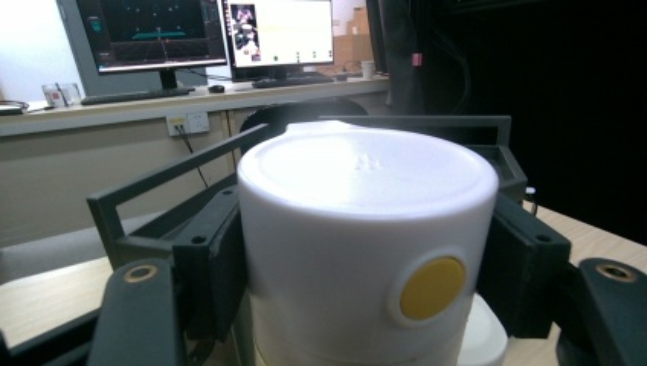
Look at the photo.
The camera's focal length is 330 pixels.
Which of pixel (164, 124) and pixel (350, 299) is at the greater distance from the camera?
Pixel (164, 124) sits farther back.
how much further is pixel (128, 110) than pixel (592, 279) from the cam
130 centimetres.
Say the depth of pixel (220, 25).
That's 174 centimetres.
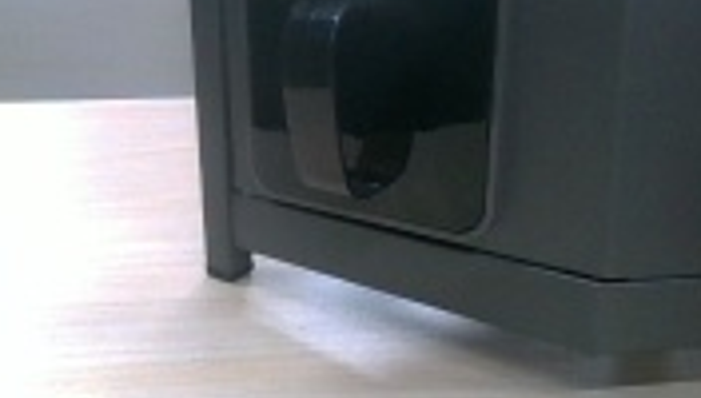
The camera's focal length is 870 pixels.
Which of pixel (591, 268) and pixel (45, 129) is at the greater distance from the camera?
Pixel (45, 129) sits farther back.
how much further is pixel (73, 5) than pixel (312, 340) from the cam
130 centimetres.
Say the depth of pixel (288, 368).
That's 22 centimetres.
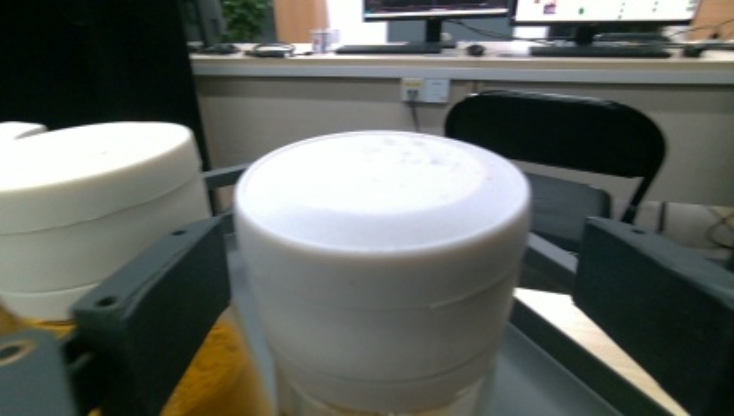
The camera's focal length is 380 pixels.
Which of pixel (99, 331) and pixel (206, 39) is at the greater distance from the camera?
Pixel (206, 39) sits farther back.
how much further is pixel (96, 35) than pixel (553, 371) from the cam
97 centimetres.
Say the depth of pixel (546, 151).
That's 88 centimetres.
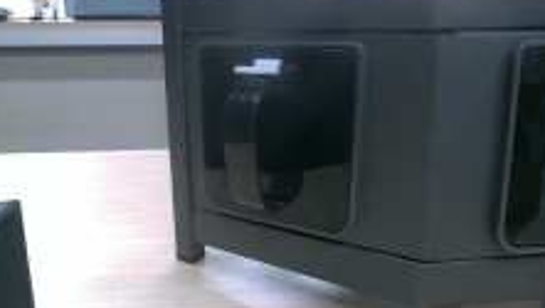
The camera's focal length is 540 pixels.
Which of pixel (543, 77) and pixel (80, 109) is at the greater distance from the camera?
Pixel (80, 109) sits farther back.
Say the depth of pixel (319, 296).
That's 23 centimetres.
